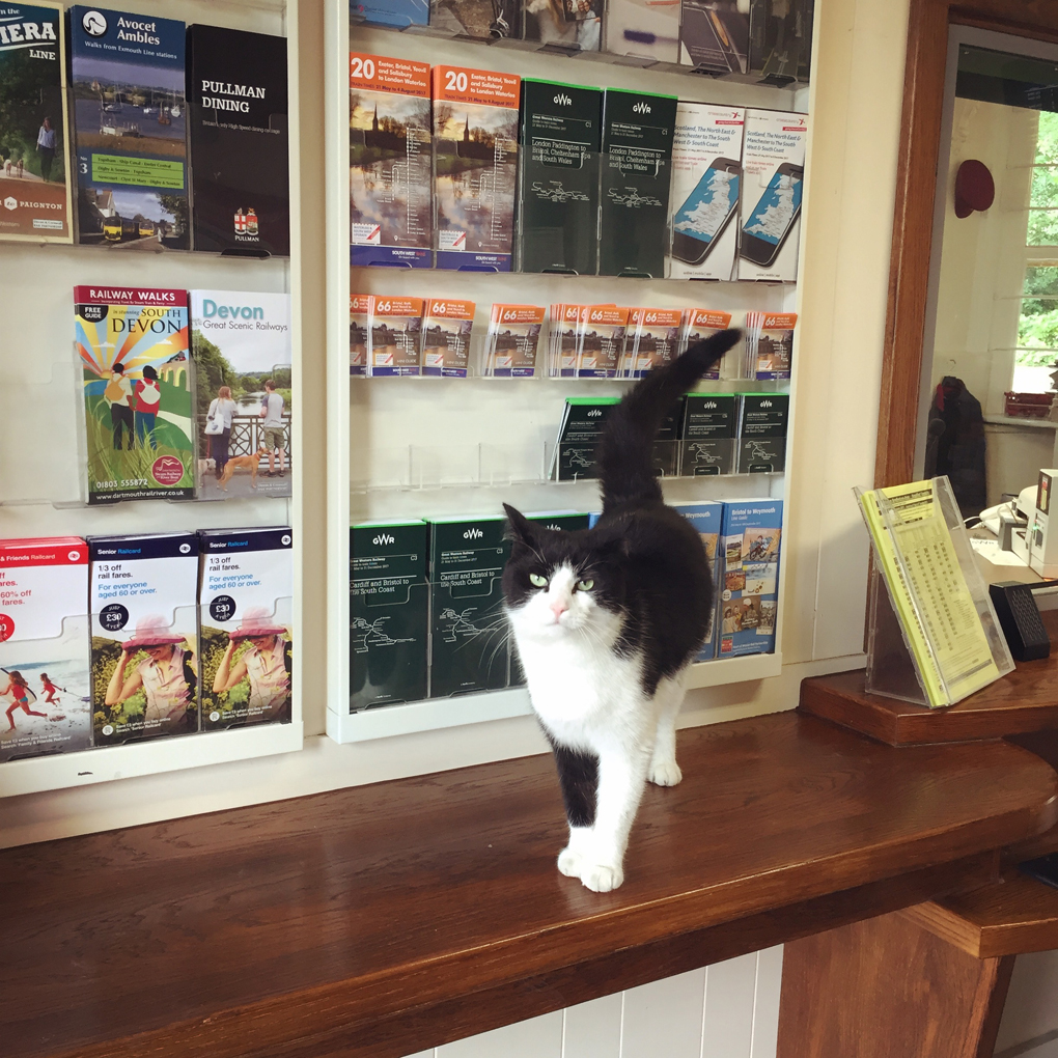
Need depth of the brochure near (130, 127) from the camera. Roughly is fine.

about 1.3 meters

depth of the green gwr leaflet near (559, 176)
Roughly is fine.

about 1.5 meters

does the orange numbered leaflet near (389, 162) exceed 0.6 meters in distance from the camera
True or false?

true

